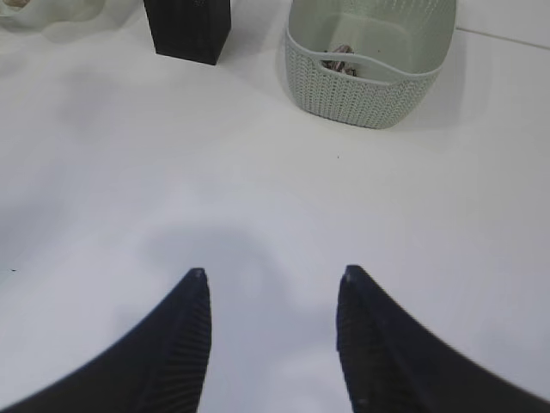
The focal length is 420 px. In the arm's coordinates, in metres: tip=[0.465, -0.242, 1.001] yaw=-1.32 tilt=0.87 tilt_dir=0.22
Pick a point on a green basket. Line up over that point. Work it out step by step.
Green basket: pixel (369, 82)
Spot straight below the gripper: (256, 350)
Error right in the image ≈ 0.098 m
Error up in the image ≈ 0.214 m
Image right, in the arm's axes = (cos(yaw), sin(yaw)) = (cos(-1.32), sin(-1.32)) = (0.248, -0.969)
Image up, in the arm's axes = (-sin(yaw), cos(yaw)) = (0.969, 0.248)
Move = error right · image right + error up · image up = 0.098 · (0.248, -0.969) + 0.214 · (0.969, 0.248) = (0.232, -0.042) m
New position = tip + move = (0.465, -0.242) + (0.232, -0.042) = (0.697, -0.284) m
Distance to move = √(0.232² + (-0.042)²) = 0.236 m
Lined up before moving (within 0.02 m)? 0.236 ≥ 0.02, so no
